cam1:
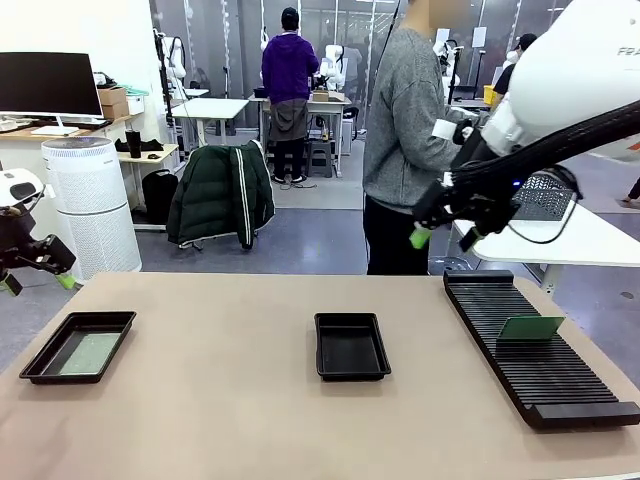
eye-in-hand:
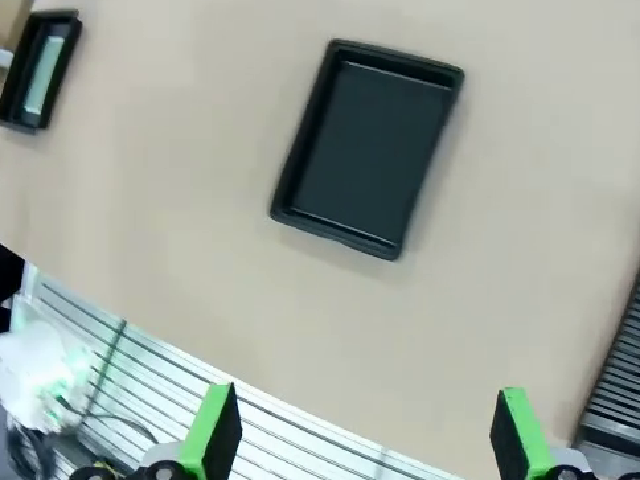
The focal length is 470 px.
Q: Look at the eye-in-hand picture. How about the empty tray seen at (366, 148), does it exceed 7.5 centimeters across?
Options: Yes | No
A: Yes
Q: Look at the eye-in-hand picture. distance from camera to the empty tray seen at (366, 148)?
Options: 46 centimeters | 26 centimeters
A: 46 centimeters
